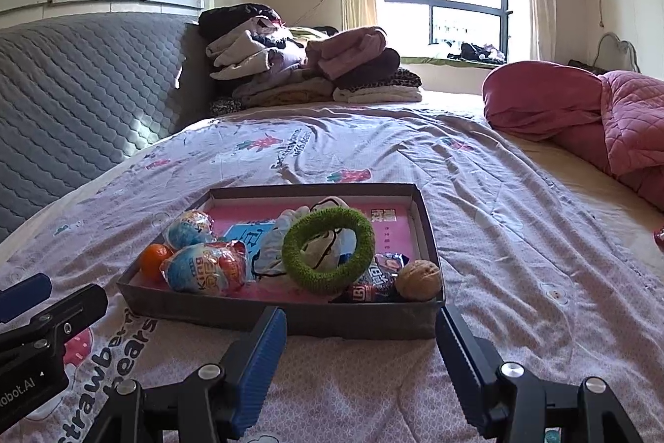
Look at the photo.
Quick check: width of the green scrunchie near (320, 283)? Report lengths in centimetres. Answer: 7.4 cm
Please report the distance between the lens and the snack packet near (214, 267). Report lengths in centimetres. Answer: 22.2 cm
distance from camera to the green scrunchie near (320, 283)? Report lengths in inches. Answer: 8.4 in
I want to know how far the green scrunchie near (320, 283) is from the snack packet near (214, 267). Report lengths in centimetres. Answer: 9.1 cm
